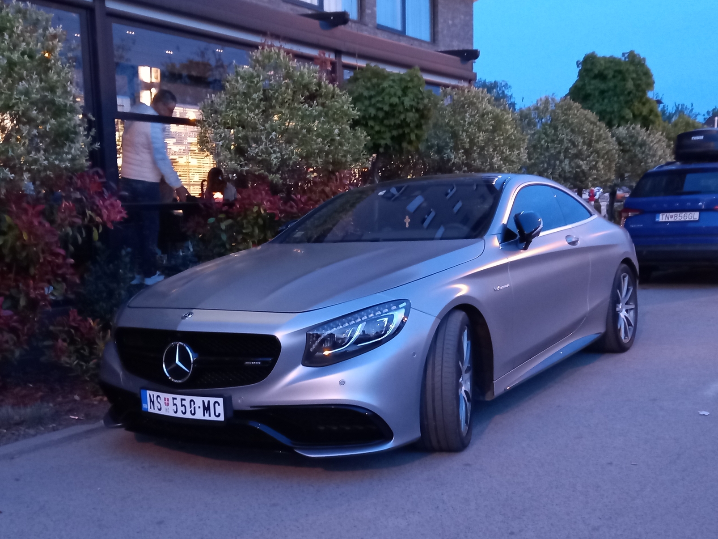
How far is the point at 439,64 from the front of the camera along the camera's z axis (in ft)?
51.1

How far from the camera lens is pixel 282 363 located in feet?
14.5

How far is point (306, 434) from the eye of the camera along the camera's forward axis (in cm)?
447

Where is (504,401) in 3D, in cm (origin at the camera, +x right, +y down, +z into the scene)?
(102, 93, 628)

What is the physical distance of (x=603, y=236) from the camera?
7.35 metres

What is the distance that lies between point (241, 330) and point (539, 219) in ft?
7.38

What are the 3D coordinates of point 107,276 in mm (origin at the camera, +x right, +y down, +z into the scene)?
(-2033, 60, 7265)

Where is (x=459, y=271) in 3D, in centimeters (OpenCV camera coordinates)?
(58, 1, 516)

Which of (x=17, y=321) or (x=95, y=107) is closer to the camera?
(x=17, y=321)

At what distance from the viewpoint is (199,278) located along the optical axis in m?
5.46

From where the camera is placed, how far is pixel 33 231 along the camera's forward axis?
18.8ft

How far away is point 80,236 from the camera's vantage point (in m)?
6.36

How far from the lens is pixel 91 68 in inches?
360

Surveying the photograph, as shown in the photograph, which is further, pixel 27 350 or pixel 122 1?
pixel 122 1

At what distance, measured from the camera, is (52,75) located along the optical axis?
5938 millimetres

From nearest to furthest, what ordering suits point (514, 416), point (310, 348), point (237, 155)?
point (310, 348) < point (514, 416) < point (237, 155)

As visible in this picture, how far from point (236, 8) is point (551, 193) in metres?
5.37

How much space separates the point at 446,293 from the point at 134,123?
231 inches

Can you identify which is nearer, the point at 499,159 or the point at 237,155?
the point at 237,155

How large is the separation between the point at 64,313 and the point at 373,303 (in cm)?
391

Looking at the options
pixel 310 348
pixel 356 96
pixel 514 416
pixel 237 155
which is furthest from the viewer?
pixel 356 96

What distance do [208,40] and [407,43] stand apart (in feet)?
21.6

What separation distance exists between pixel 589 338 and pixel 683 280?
6.49 m
